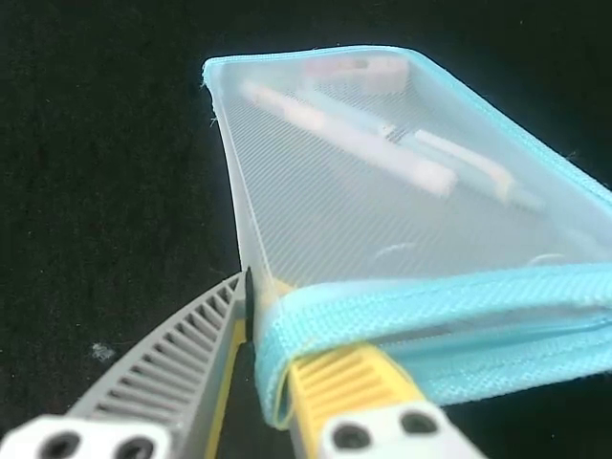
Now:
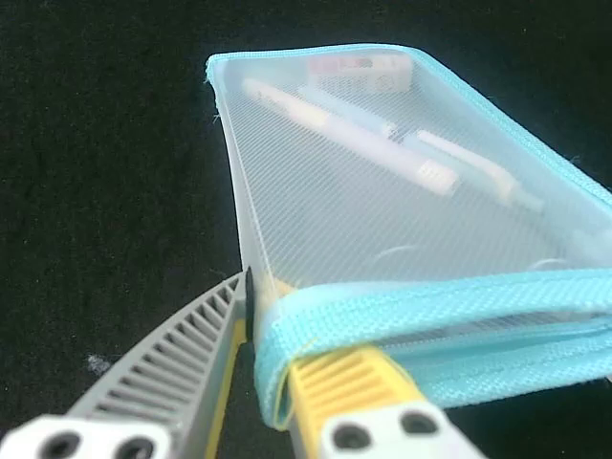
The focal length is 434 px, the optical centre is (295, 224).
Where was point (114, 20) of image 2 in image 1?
[113, 12]
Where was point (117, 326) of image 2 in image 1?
[120, 315]
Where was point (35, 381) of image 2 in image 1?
[41, 368]
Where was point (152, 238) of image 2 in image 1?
[153, 229]
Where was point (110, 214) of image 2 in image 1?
[112, 205]
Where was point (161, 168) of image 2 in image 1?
[161, 160]
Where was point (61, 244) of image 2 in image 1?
[64, 235]
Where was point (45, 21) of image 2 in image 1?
[44, 13]
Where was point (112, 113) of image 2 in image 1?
[112, 105]
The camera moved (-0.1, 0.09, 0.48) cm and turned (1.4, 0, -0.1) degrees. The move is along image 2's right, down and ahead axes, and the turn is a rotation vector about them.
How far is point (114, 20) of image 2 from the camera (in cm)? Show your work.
Same point in image 1: (113, 12)
Lens distortion: small
With the camera's turn undone = (113, 12) rotated by (-1.4, 0, 0.1) degrees = (115, 25)
Disparity in y = 25 - 20 = 5 px, too small to triangulate
Depth by eye ≈ 29.9 cm
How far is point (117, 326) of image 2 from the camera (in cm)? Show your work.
Same point in image 1: (120, 315)
Lens distortion: small
With the camera's turn undone = (120, 315) rotated by (-1.4, 0, 0.1) degrees = (119, 326)
Disparity in x = 119 - 117 = 2 px, too small to triangulate
Depth by eye ≈ 24.6 cm
